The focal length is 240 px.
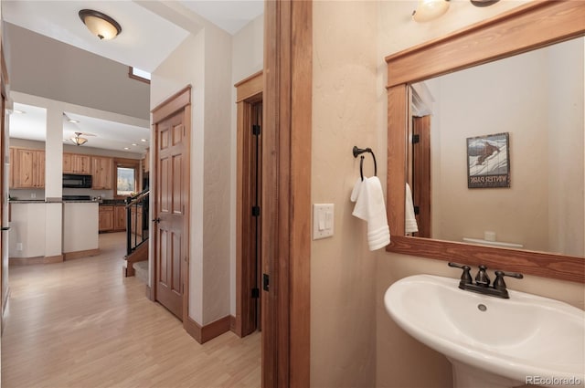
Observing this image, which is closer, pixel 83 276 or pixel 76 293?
pixel 76 293

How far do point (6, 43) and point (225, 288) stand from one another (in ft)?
11.2

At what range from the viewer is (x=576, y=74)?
0.87 m

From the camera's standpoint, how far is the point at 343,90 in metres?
1.05

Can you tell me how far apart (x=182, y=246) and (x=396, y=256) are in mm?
1922

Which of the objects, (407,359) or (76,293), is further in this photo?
(76,293)

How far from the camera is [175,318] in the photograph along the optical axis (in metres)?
2.39

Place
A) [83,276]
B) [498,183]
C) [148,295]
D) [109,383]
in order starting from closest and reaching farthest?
[498,183]
[109,383]
[148,295]
[83,276]

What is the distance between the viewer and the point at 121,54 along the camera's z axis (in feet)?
8.41

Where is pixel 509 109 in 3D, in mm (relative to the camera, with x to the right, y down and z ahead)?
(903, -354, 1006)

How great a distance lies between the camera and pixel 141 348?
6.34 feet

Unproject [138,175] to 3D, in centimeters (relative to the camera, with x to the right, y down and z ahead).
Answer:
(-542, -64, 851)

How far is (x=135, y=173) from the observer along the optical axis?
27.8ft

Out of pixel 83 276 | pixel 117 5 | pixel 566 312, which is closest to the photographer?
pixel 566 312

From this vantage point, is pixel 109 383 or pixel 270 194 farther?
pixel 109 383

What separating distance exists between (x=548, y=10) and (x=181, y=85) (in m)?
2.49

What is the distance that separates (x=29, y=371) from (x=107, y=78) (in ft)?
17.2

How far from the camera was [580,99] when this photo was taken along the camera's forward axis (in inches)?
33.9

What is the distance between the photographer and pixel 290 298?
0.82m

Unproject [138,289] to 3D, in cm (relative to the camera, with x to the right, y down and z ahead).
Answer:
(-195, 121, 306)

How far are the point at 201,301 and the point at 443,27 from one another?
7.88 feet

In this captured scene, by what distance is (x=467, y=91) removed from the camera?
110cm

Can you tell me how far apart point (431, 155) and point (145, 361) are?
2348 mm
